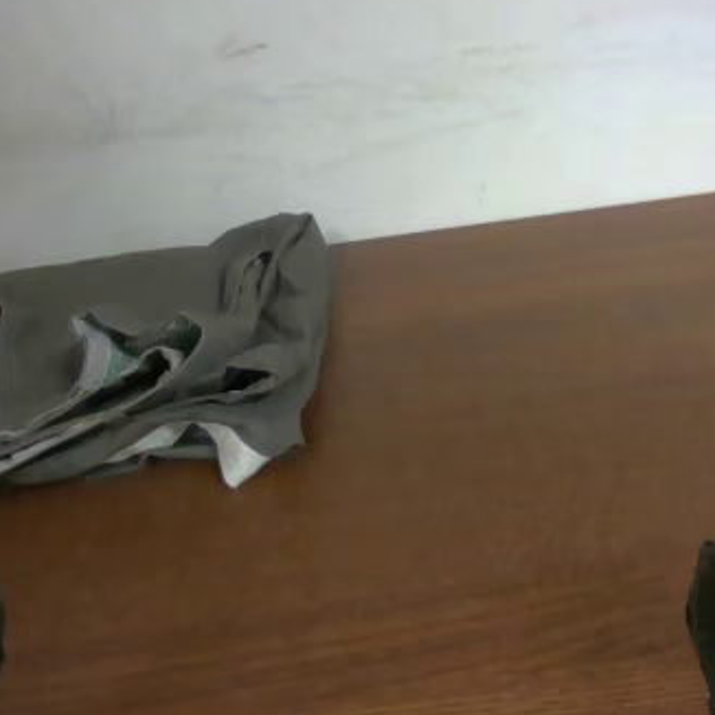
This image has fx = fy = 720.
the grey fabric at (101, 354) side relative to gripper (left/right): left
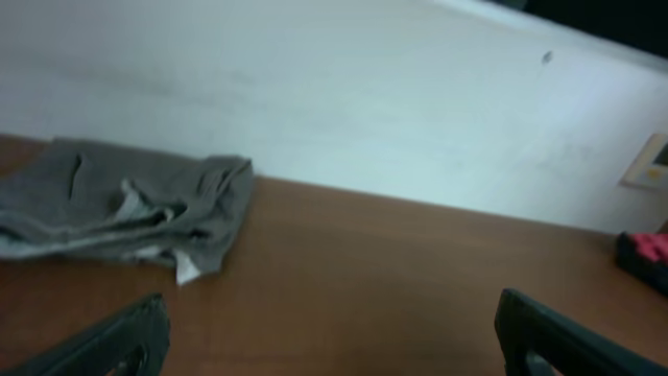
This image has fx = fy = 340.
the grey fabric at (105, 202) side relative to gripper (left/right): left
